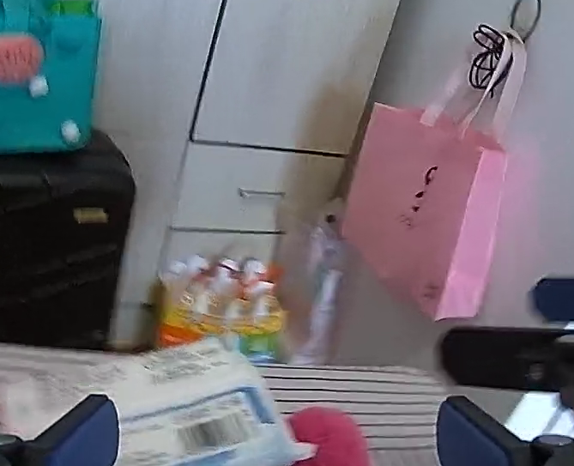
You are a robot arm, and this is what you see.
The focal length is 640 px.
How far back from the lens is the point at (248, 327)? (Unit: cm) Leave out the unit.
125
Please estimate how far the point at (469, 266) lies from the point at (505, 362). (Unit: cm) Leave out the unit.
76
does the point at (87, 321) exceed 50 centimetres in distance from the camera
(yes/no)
Yes
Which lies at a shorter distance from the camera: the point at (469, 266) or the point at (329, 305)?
point at (469, 266)
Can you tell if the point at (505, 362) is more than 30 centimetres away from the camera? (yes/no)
No
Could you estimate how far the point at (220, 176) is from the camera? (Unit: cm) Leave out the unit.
123
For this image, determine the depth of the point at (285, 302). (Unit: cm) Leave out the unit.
133
